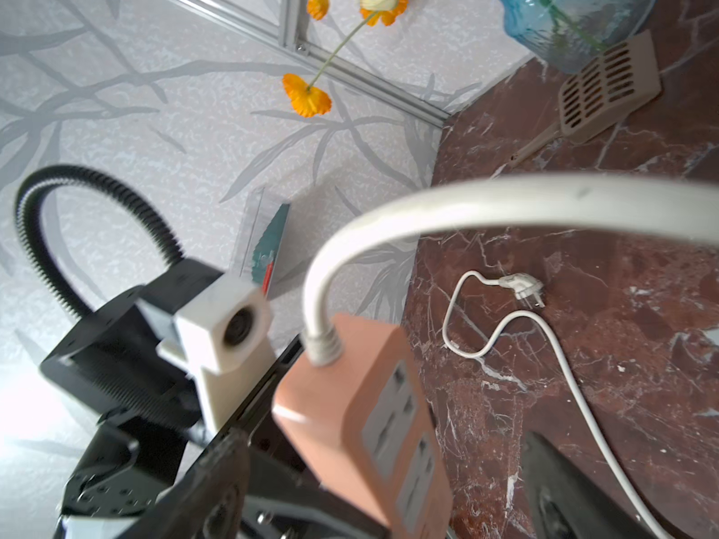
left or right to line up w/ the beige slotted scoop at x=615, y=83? right
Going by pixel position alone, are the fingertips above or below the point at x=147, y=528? above
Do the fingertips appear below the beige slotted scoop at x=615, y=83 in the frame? yes
